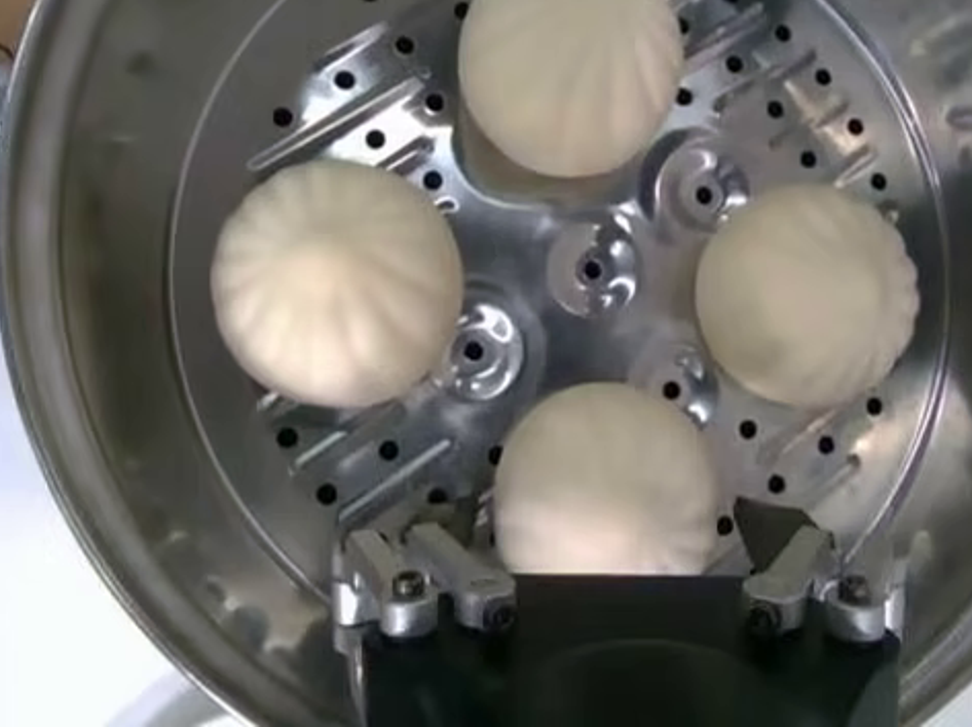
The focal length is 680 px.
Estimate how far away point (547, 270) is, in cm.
23.9
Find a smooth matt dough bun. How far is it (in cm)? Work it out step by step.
Location: (338, 276)
Opposite edges: (212, 283), (461, 283)
Span in the image = 461 - 212 = 249 px
Actual span ≈ 7.1 cm
Depth = focal length * actual span / span in the image = 680 * 7.1 / 249 = 19.4 cm
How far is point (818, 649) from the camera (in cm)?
14.2
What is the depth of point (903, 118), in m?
0.250
